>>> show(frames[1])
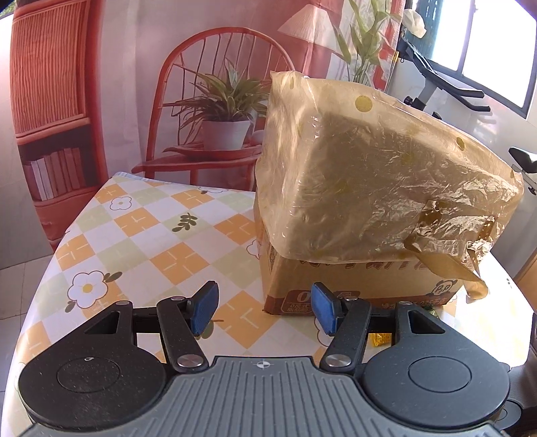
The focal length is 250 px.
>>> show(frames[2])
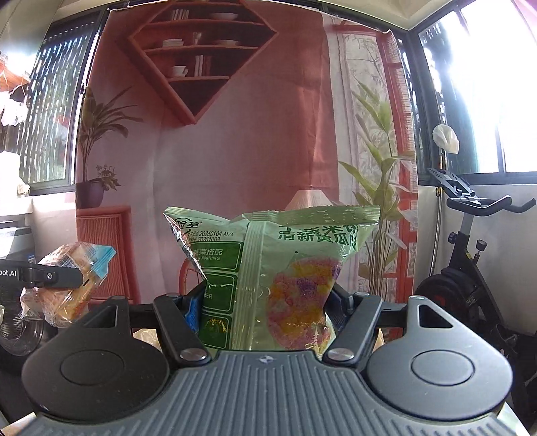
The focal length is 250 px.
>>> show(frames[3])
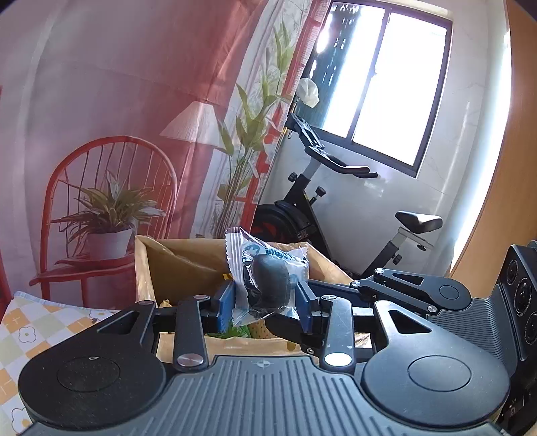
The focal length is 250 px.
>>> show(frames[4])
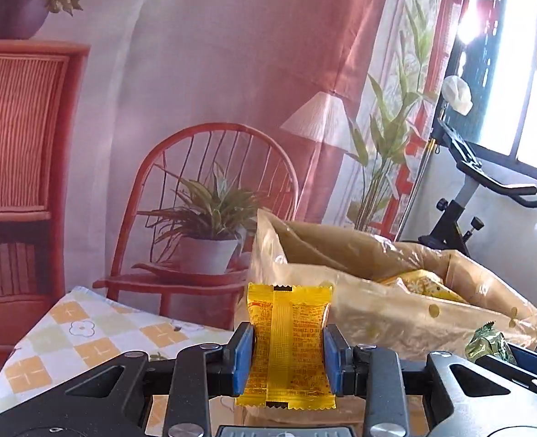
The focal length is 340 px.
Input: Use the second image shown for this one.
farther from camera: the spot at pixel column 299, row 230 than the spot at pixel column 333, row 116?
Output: No
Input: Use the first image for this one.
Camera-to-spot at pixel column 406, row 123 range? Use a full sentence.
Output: Relative to the camera, the spot at pixel column 406, row 123 sits at a depth of 13.2 centimetres.
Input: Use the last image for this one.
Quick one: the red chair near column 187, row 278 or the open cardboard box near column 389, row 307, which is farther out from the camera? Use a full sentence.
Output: Of the open cardboard box near column 389, row 307 and the red chair near column 187, row 278, the one with the larger depth is the red chair.
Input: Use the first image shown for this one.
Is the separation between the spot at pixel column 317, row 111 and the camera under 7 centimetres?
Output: No
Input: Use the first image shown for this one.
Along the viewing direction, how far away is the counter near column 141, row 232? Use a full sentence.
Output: The camera is separated from the counter near column 141, row 232 by 32.4 centimetres.
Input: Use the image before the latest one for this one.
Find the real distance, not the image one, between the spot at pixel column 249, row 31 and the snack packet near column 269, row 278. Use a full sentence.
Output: As the crow flies, the spot at pixel column 249, row 31 to the snack packet near column 269, row 278 is 79.2 centimetres.
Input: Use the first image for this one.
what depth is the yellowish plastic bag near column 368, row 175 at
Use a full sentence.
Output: The yellowish plastic bag near column 368, row 175 lies at roughly 15.5 centimetres from the camera.
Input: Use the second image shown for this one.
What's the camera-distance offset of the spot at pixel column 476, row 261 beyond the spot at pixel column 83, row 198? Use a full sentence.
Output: The extra depth of the spot at pixel column 476, row 261 over the spot at pixel column 83, row 198 is 18.0 centimetres.
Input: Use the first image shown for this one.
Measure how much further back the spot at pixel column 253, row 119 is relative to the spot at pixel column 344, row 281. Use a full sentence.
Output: The extra depth of the spot at pixel column 253, row 119 over the spot at pixel column 344, row 281 is 40.9 centimetres.
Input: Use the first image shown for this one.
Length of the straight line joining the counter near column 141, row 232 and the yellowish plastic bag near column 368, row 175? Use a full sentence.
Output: From the counter near column 141, row 232 to the yellowish plastic bag near column 368, row 175 it is 29.8 centimetres.
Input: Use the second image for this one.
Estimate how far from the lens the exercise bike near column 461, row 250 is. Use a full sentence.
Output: In camera coordinates, the exercise bike near column 461, row 250 has a depth of 87.2 centimetres.
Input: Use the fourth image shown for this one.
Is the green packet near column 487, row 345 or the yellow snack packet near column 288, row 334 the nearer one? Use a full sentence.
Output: Measured from the camera, the closer of the green packet near column 487, row 345 and the yellow snack packet near column 288, row 334 is the yellow snack packet.
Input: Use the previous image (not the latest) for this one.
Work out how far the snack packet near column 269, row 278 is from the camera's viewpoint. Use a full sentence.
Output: In camera coordinates, the snack packet near column 269, row 278 has a depth of 14.6 centimetres.
